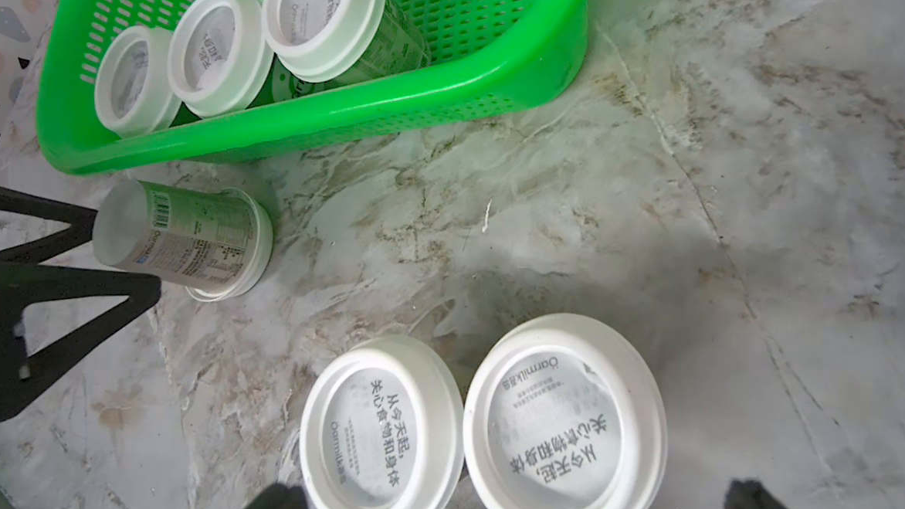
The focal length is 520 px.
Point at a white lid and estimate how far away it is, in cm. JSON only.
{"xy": [564, 410], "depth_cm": 18.1}
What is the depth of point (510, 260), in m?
0.279
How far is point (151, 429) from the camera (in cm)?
36.3
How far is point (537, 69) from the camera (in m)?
0.216
